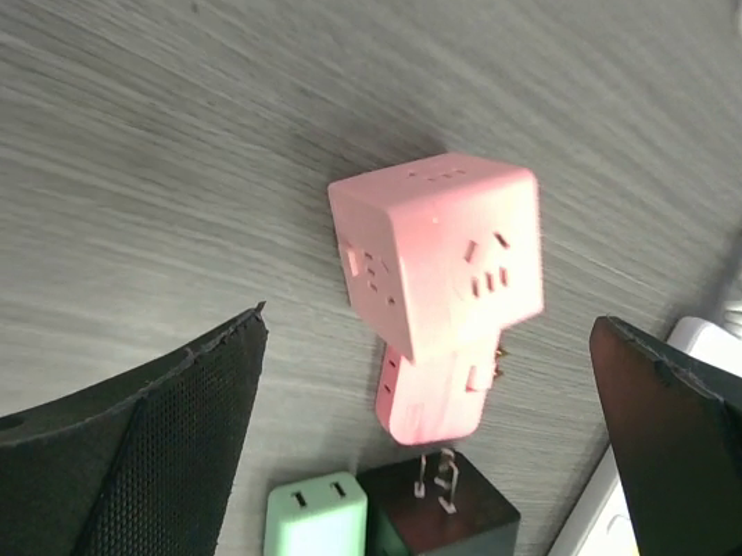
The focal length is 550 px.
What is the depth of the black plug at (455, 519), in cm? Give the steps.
Real size ≈ 6.9 cm
Endpoints: (368, 519), (519, 519)
Size in pixels = 519 - 368 = 151 px
Distance = focal length × real size / size in pixels = 550 × 6.9 / 151 = 25.1 cm
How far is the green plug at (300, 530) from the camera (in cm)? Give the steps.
Real size ≈ 4.4 cm
Endpoints: (264, 530), (366, 530)
Size in pixels = 366 - 264 = 102 px
Distance = focal length × real size / size in pixels = 550 × 4.4 / 102 = 23.7 cm
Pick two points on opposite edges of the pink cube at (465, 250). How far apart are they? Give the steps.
Real size ≈ 7.9 cm
Endpoints: (346, 279), (538, 234)
Size in pixels = √((538 - 346)² + (279 - 234)²) = 197 px
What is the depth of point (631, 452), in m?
0.120
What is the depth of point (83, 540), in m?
0.071
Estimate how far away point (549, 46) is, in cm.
25.6
